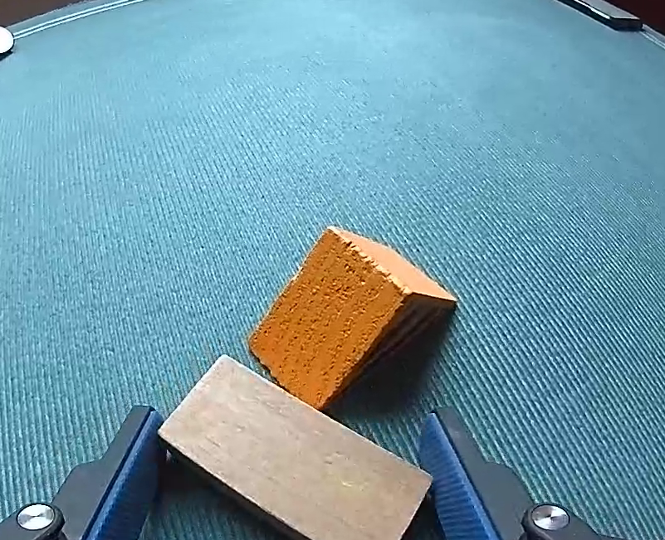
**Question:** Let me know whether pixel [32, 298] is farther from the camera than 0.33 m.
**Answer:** No

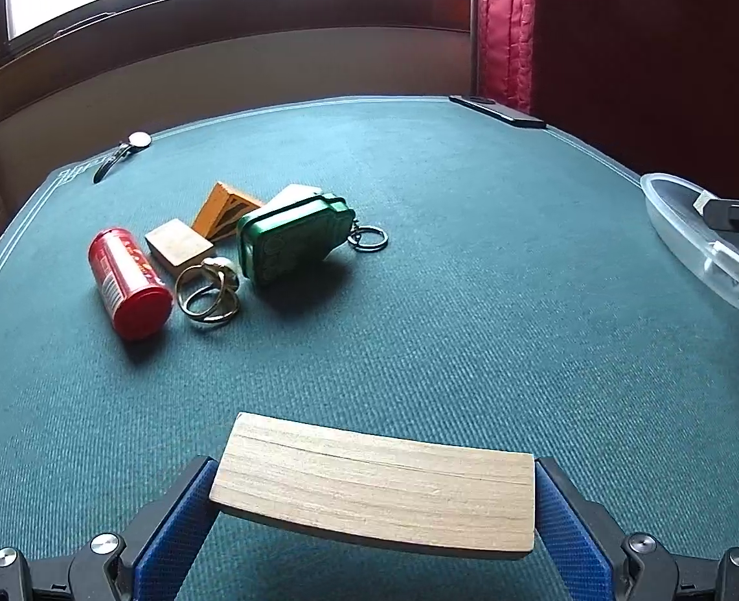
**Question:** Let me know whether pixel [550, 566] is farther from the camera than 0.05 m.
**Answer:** Yes

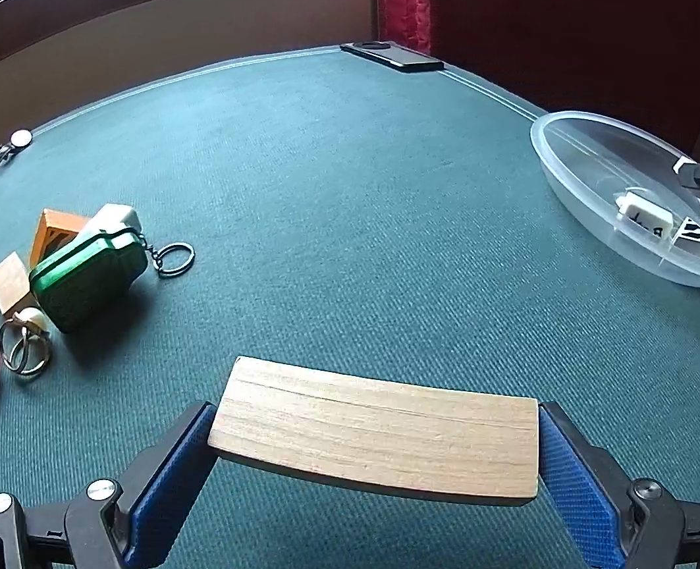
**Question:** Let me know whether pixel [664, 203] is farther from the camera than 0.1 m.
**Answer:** Yes

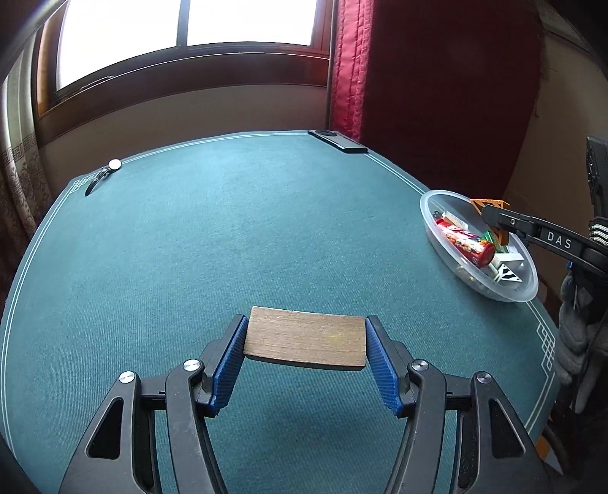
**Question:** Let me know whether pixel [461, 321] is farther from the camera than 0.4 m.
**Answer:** No

